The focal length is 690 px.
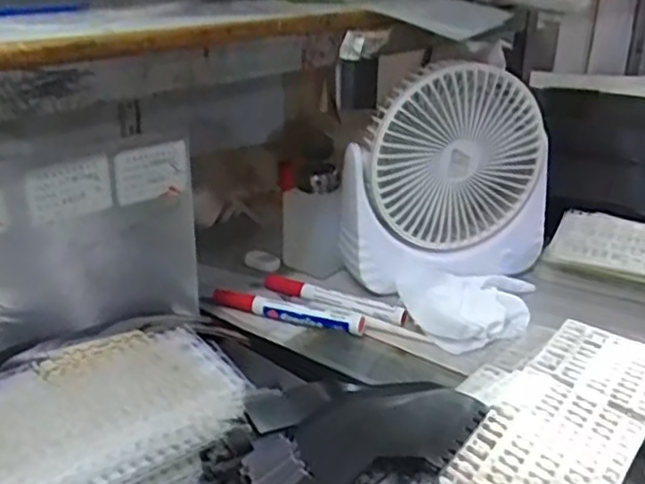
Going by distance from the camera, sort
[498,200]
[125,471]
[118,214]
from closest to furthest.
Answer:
[125,471] < [118,214] < [498,200]

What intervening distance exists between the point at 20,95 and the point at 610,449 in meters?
0.37

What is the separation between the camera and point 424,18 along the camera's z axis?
0.66 m

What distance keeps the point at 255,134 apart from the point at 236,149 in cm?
3.0

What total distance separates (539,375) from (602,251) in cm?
22.9

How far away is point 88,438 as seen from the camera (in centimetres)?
38.4

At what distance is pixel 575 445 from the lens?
395 millimetres

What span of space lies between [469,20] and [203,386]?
391mm

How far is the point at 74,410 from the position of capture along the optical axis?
402 mm

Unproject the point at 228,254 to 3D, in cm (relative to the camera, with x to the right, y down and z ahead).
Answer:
(-9.8, 1.3, 72.2)

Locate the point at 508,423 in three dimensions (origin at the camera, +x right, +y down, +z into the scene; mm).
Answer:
(107, 105, 400)

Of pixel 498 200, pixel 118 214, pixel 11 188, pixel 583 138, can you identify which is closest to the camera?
pixel 11 188

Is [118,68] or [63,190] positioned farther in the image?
[63,190]

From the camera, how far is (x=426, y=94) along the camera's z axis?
1.860 feet

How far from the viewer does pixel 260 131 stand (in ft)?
2.83

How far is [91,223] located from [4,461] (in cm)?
17.9

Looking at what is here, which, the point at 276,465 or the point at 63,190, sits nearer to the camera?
the point at 276,465

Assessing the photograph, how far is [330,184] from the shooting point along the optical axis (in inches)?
25.76

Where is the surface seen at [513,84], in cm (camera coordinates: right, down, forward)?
(16.3, -13.4, 59.1)

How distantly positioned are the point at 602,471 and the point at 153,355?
279mm

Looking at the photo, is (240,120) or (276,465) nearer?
(276,465)

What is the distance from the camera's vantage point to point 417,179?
61.3 cm

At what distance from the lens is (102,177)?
482mm
